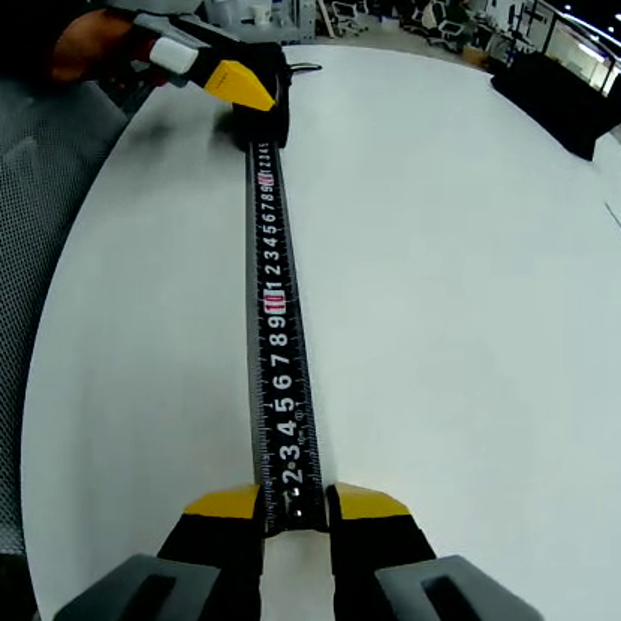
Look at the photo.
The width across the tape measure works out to 2.5 cm.
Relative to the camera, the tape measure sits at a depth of 12.8 cm.
